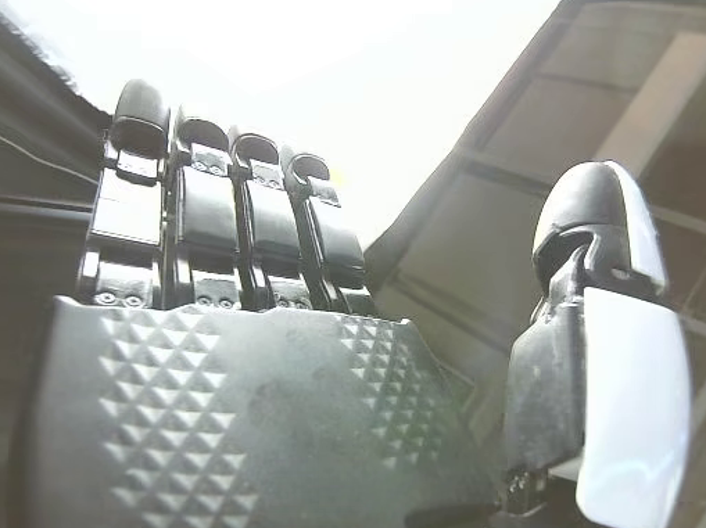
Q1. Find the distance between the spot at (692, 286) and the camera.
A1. 2.01 metres

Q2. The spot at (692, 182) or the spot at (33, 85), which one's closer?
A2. the spot at (33, 85)

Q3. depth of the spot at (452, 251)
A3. 2.35 metres

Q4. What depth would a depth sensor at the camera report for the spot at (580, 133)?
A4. 2.31 metres

